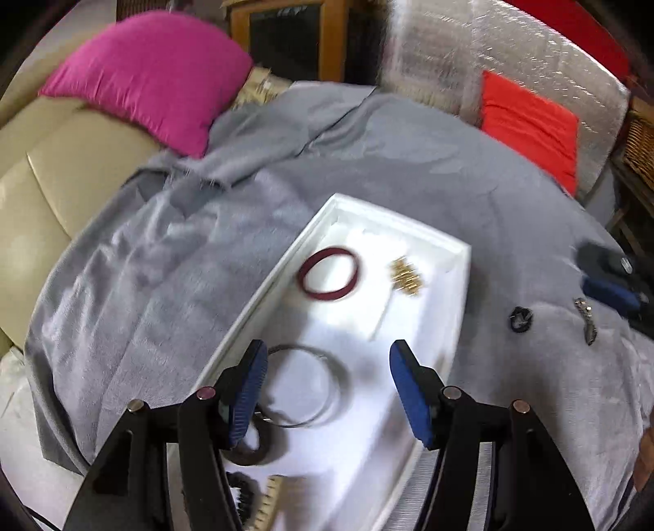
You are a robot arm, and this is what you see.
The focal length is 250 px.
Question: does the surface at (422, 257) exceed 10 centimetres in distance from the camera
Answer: yep

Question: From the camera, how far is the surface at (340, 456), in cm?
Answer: Close to 14.0 centimetres.

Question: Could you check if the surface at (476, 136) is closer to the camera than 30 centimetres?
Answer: nope

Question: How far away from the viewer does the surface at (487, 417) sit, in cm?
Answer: About 6.2 centimetres from the camera.

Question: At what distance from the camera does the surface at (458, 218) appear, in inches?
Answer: That's 11.9 inches.

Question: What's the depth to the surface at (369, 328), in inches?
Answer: Estimated at 7.6 inches.

